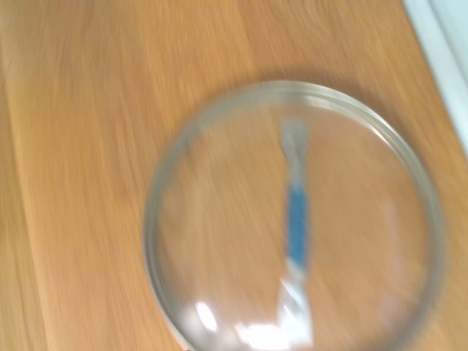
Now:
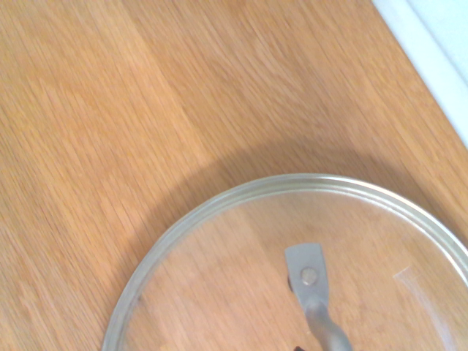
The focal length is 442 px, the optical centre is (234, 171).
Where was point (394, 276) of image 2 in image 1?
[362, 173]
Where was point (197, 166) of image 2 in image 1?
[246, 71]
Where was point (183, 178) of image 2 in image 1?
[235, 76]
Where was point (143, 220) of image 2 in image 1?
[202, 96]
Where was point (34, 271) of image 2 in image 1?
[126, 110]
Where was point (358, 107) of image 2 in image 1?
[368, 56]
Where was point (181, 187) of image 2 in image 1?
[231, 82]
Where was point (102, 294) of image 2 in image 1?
[164, 135]
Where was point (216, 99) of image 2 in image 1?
[269, 30]
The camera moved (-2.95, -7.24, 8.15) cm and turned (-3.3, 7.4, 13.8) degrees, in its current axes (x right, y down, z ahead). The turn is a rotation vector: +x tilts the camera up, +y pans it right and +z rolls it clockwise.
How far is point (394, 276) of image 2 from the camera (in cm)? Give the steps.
Match in image 1: (362, 173)
Lens distortion: small
Without the rotation = (362, 173) rotated by (3.3, -7.4, -13.8) degrees = (297, 125)
Disparity in y = 125 − 276 = -151 px
Pixels from centre = 125 − 171 = -46 px
Depth = (focal length × move down − pixels from centre × move ahead) ÷ disparity = (442 × (-7.24) − (-46) × 8.15) ÷ (-151) = (-3200.08 − (-374.9)) ÷ (-151) = -2825.18 ÷ (-151) = 18.7 cm
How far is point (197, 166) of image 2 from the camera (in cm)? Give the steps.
Match in image 1: (246, 71)
Lens distortion: small
Without the rotation = (246, 71) rotated by (3.3, -7.4, -13.8) degrees = (161, 50)
Disparity in y = 50 − 166 = -116 px
Pixels from centre = 50 − 171 = -121 px
Depth = (focal length × move down − pixels from centre × move ahead) ÷ disparity = (442 × (-7.24) − (-121) × 8.15) ÷ (-116) = (-3200.08 − (-986.15)) ÷ (-116) = -2213.93 ÷ (-116) = 19.1 cm
